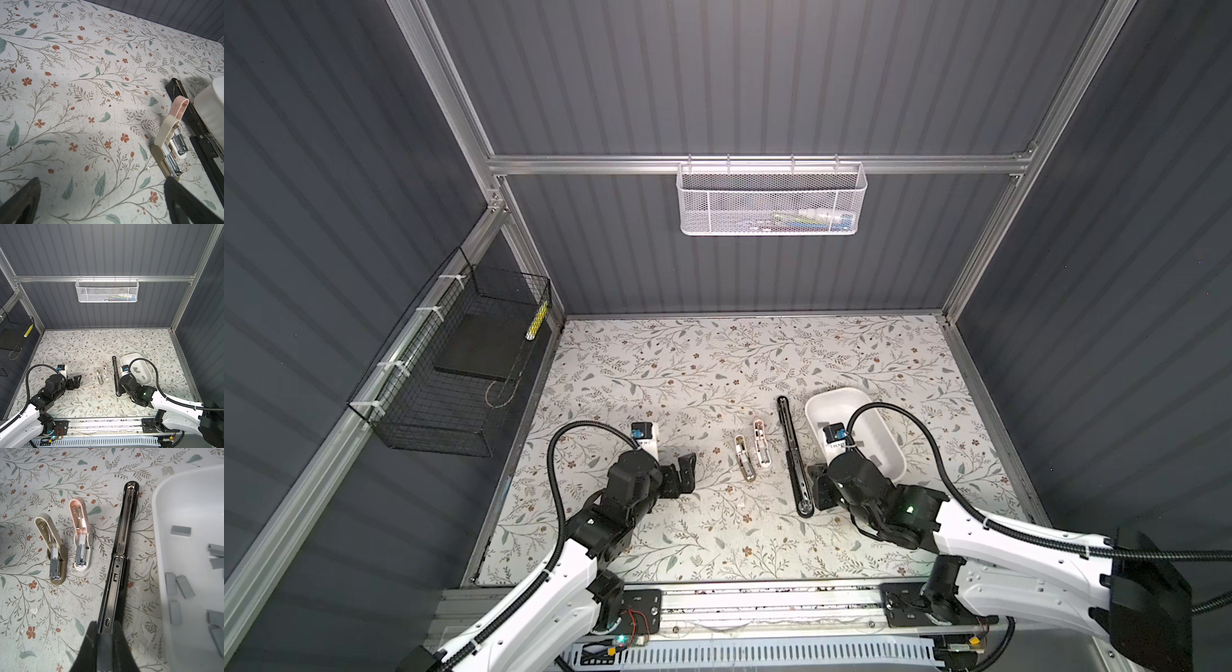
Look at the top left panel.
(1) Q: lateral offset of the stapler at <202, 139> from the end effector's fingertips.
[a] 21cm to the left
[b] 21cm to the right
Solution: b
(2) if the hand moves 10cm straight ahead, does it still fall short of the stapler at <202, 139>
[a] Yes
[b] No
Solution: a
